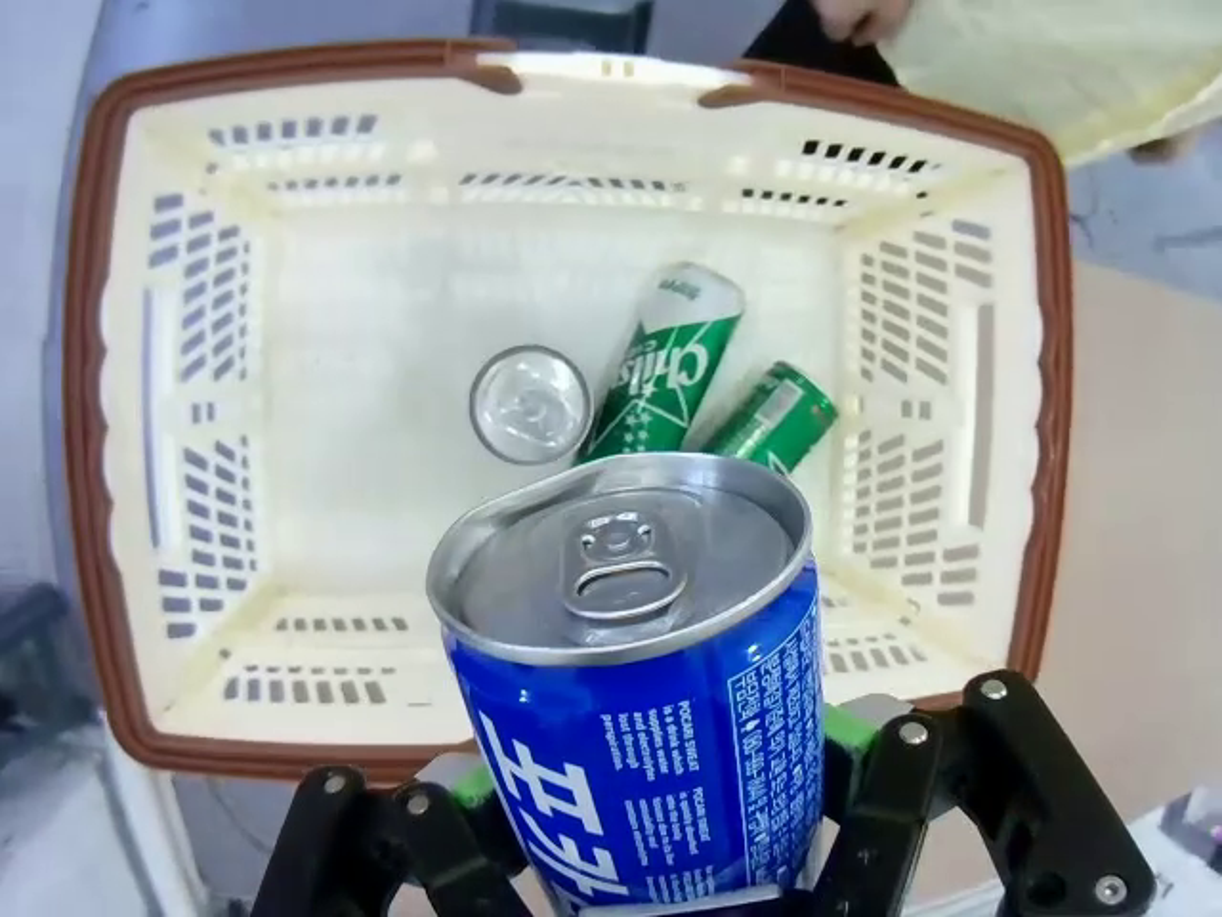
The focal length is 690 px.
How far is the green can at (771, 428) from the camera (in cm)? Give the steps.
Physical size ≈ 4.7 cm
Opposite edges: (742, 403), (803, 456)
Size in pixels = √((803 − 742)² + (456 − 403)²) = 81 px
Depth = focal length × physical size ÷ size in pixels = 690 × 4.7 ÷ 81 = 40.0 cm
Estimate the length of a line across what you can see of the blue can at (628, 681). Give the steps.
Physical size ≈ 5.0 cm
Opposite edges: (467, 701), (817, 658)
Size in pixels = √((817 − 467)² + (701 − 658)²) = 353 px
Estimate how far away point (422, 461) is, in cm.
40.5
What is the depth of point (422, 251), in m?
0.389
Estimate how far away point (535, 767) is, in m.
0.088
